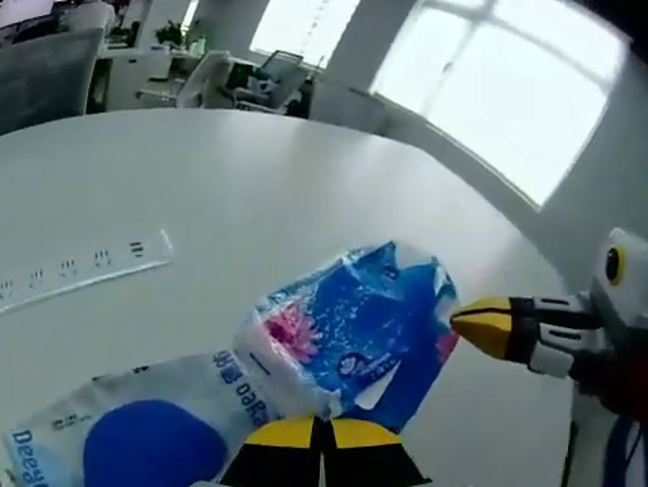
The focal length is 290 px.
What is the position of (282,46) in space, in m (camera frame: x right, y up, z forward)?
(-0.551, 2.565, 3.062)

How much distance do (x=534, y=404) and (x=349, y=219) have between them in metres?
0.405

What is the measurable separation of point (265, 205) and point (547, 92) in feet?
6.640

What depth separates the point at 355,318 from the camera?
13.1 cm

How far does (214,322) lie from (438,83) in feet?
7.661

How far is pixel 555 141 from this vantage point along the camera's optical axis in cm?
132.1

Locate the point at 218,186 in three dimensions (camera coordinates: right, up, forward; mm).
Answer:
(-155, 86, 401)

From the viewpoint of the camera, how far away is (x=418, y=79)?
6.574ft

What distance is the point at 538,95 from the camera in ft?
4.346

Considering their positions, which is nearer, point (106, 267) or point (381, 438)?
point (381, 438)

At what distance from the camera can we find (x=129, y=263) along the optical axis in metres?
0.251

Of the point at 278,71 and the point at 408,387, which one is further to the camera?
the point at 278,71

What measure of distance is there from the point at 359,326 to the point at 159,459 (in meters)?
0.161

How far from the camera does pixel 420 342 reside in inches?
5.75

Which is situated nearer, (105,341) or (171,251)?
(105,341)

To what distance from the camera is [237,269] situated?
29.8 centimetres

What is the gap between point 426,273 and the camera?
0.171 metres

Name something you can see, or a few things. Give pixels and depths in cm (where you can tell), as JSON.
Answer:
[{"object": "blue printed tissue packet", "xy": [351, 341], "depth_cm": 12.3}, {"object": "white table", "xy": [214, 181], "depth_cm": 40.9}, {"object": "white power strip", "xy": [64, 276]}, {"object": "blue circle", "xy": [132, 449], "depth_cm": 12.0}]
